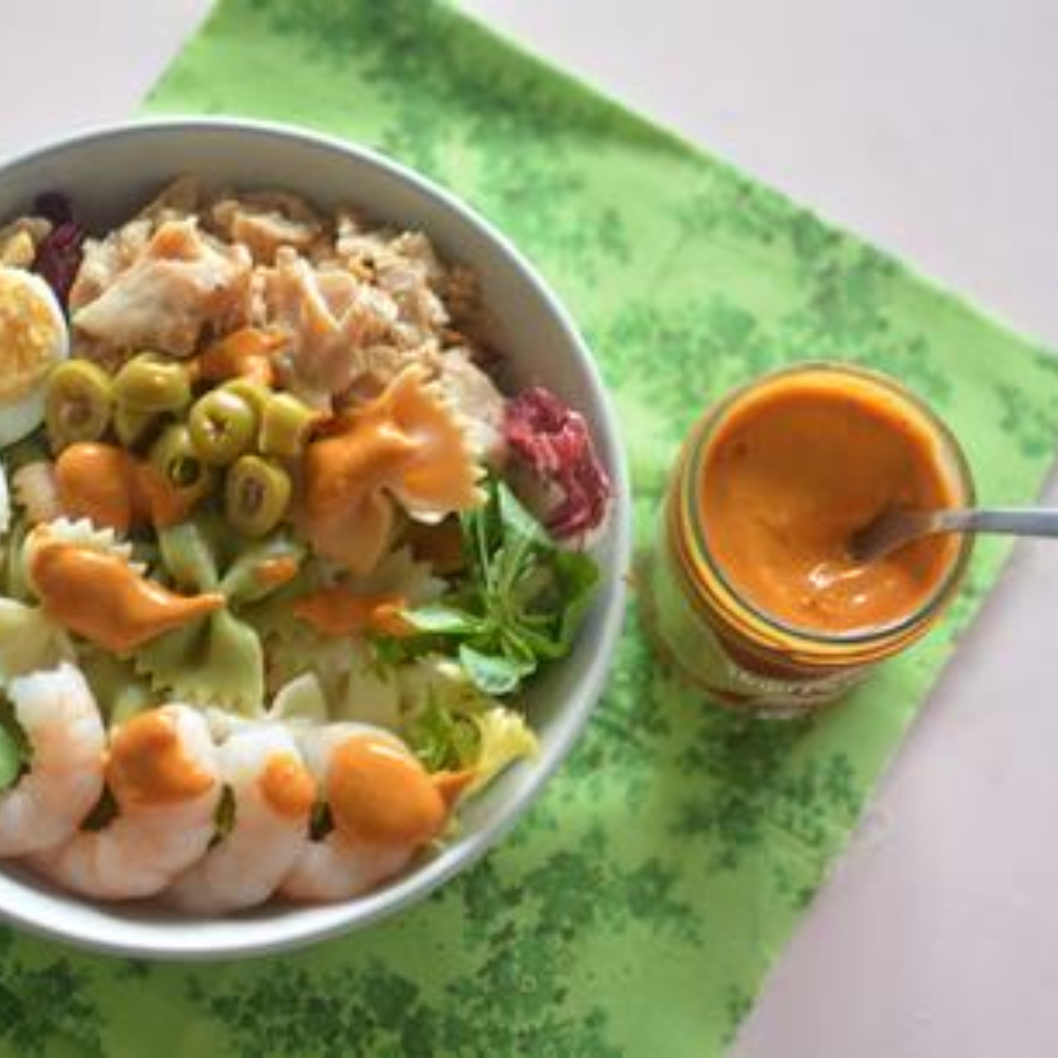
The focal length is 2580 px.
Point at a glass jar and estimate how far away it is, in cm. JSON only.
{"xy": [741, 620], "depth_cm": 58.5}
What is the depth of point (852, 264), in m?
0.66
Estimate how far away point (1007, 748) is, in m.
0.64
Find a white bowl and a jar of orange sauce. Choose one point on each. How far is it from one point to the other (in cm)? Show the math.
White bowl: pixel (108, 202), depth ≈ 61.4 cm
Jar of orange sauce: pixel (793, 537), depth ≈ 60.4 cm
Gap across the image ≈ 18.0 cm
Depth gap = 61.4 − 60.4 = 1.0 cm
Total distance = √(gap across the image² + depth gap²) = √(18.0² + 1.0²) = 18.0 cm
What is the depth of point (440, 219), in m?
0.60
